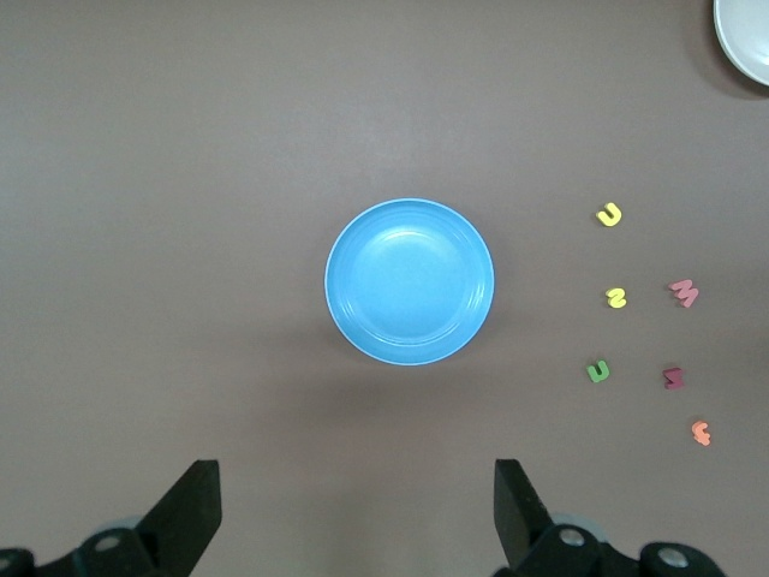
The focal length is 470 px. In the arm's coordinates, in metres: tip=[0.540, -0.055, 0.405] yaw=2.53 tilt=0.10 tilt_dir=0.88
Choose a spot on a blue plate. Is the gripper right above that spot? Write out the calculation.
Blue plate: pixel (410, 271)
Spot straight below the gripper: (382, 283)
Error right in the picture ≈ 0.035 m
Error up in the picture ≈ 0.015 m
Picture right, in the arm's axes = (cos(yaw), sin(yaw)) = (cos(2.53), sin(2.53)) = (-0.819, 0.574)
Picture up, in the arm's axes = (-sin(yaw), cos(yaw)) = (-0.574, -0.819)
Move = error right × picture right + error up × picture up = 0.035 × (-0.819, 0.574) + 0.015 × (-0.574, -0.819) = (-0.037, 0.008) m
New position = tip + move = (0.540, -0.055) + (-0.037, 0.008) = (0.503, -0.047) m
Length of the move = √((-0.037)² + 0.008²) = 0.038 m
Lined up (within 0.02 m)? 0.038 ≥ 0.02, so no
